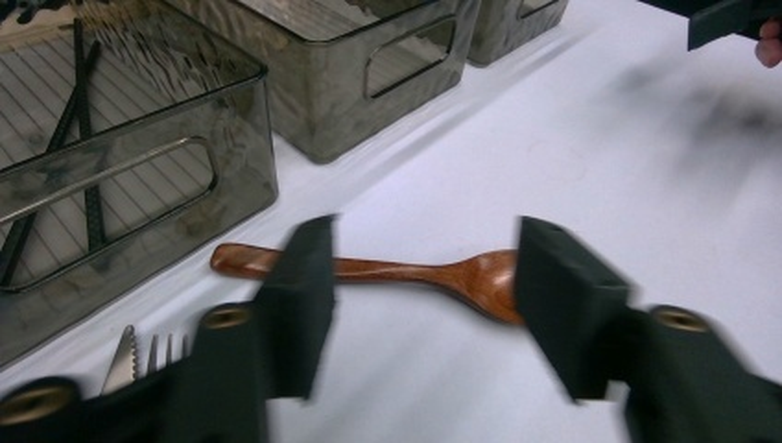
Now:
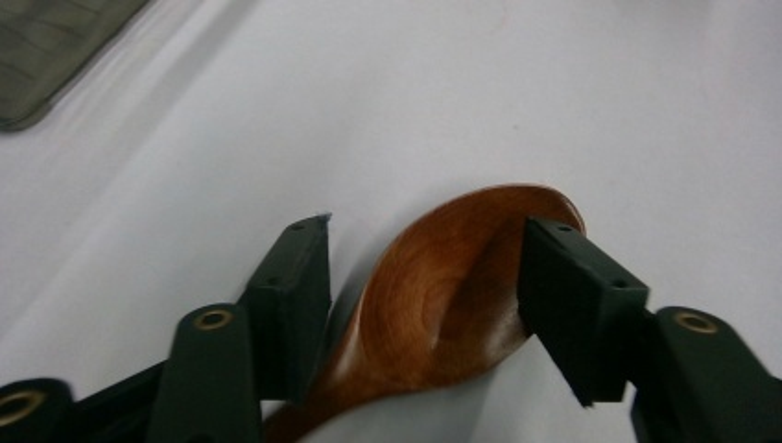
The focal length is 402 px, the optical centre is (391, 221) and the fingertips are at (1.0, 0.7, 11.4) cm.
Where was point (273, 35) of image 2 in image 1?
[450, 153]
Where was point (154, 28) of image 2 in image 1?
[389, 135]
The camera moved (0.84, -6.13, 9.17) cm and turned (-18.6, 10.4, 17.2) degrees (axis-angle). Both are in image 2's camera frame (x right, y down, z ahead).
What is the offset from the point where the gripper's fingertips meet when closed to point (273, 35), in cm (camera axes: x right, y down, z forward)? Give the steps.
Same point in image 1: (450, 153)
Lens distortion: small
Corrected for the turn = (450, 153) rotated by (18.6, -10.4, -17.2) degrees = (333, 3)
Disparity in x = 333 - 273 = 60 px
Pixels from centre = 333 - 391 = -58 px
Depth = (focal length * move right - pixels from centre * move ahead) / disparity = (402 * 0.84 - (-58) * 9.17) / 60 = (337.68 - (-531.86)) / 60 = 869.54 / 60 = 14.5 cm
Right of the camera = (x - centre x) * depth / focal length = (273 - 391) * 14.5 / 402 = -4.3 cm
Down from the camera = (y - centre y) * depth / focal length = (35 - 221) * 14.5 / 402 = -6.7 cm
From the fingertips = (right, down, depth) - fingertips = (-4.3, -6.7, 14.5) - (1.0, 0.7, 11.4) = (-5.3, -7.4, 3.1) cm
Would closing now pinch that exact spot? no
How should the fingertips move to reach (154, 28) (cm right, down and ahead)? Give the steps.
Same point in image 1: (389, 135)
Lens distortion: small
Corrected for the turn = (389, 135) rotated by (18.6, -10.4, -17.2) degrees = (259, -2)
Disparity in x = 259 - 154 = 105 px
Pixels from centre = 259 - 391 = -132 px
Depth = (focal length * move right - pixels from centre * move ahead) / disparity = (402 * 0.84 - (-132) * 9.17) / 105 = (337.68 - (-1210.44)) / 105 = 1548.12 / 105 = 14.7 cm
Right of the camera = (x - centre x) * depth / focal length = (154 - 391) * 14.7 / 402 = -8.7 cm
Down from the camera = (y - centre y) * depth / focal length = (28 - 221) * 14.7 / 402 = -7.1 cm
From the fingertips = (right, down, depth) - fingertips = (-8.7, -7.1, 14.7) - (1.0, 0.7, 11.4) = (-9.7, -7.8, 3.3) cm
Would closing now pinch that exact spot? no
